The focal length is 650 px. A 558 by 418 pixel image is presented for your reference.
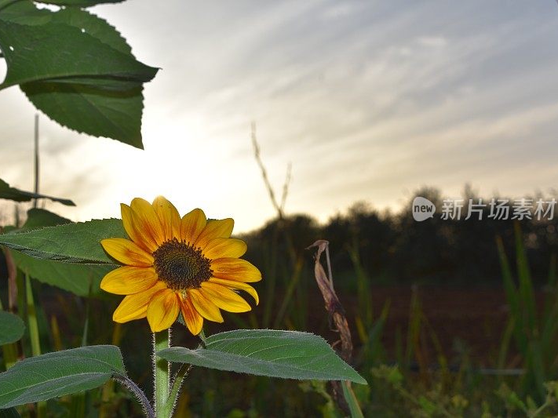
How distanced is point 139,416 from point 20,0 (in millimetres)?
1535

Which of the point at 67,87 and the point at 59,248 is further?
the point at 67,87

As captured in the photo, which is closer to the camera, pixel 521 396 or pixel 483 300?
pixel 521 396

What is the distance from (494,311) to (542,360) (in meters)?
4.34

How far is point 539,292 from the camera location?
8.97m

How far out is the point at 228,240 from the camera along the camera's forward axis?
0.70 m

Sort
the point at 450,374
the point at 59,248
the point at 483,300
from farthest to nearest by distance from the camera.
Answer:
the point at 483,300
the point at 450,374
the point at 59,248

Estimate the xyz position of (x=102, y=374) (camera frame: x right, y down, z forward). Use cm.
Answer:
(-17, 16, 62)

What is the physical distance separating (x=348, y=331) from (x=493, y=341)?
4659 millimetres

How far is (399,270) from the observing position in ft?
34.6

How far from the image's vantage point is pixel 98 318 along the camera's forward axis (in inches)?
98.0

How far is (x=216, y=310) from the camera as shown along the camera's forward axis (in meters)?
0.66

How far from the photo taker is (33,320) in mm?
1208

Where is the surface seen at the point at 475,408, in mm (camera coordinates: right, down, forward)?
(639, 650, 2122)

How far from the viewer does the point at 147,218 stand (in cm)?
68

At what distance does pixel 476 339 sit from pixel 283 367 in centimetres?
499

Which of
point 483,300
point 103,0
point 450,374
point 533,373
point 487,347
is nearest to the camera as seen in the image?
point 103,0

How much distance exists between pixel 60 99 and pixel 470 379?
6.55ft

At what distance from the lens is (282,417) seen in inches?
104

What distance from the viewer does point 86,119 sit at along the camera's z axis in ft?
3.87

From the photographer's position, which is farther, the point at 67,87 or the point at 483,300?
the point at 483,300

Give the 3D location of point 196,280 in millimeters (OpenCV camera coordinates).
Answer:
(-85, 74, 672)

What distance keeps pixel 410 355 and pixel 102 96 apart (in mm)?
1869
